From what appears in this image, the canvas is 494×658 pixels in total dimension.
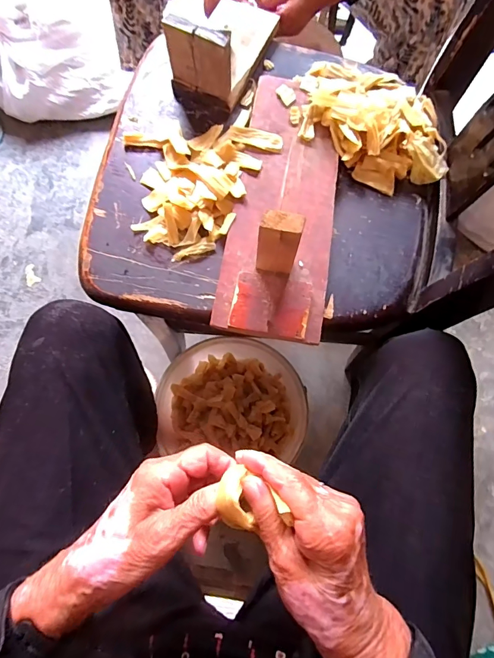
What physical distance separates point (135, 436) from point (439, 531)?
0.958ft

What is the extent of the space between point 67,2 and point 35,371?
166.4 cm

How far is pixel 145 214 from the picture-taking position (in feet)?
1.57

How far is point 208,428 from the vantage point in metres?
0.65

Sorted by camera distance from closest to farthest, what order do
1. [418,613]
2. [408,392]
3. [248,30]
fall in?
[418,613] < [408,392] < [248,30]

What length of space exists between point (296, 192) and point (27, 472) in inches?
15.59

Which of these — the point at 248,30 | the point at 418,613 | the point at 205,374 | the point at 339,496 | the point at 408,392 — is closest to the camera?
the point at 339,496

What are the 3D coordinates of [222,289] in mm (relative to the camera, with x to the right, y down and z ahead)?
(-27, -43, 437)

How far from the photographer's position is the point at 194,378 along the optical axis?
0.70 meters

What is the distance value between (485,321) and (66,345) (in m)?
0.87

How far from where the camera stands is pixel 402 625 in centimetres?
26.0

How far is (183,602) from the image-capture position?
0.36 meters

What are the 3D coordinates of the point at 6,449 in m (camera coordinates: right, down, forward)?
(-0.208, 0.104, 0.352)

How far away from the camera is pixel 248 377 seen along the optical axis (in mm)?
700

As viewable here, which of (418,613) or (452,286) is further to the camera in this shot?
(452,286)

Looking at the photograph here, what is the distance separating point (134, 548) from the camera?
250mm

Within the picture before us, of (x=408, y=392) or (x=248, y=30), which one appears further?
(x=248, y=30)

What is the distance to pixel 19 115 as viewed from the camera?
976mm

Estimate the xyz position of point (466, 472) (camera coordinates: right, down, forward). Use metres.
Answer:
(0.200, 0.131, 0.359)

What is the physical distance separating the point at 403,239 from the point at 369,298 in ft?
0.30

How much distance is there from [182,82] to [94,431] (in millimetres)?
436

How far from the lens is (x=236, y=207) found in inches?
18.35

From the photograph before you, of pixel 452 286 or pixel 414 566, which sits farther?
pixel 452 286
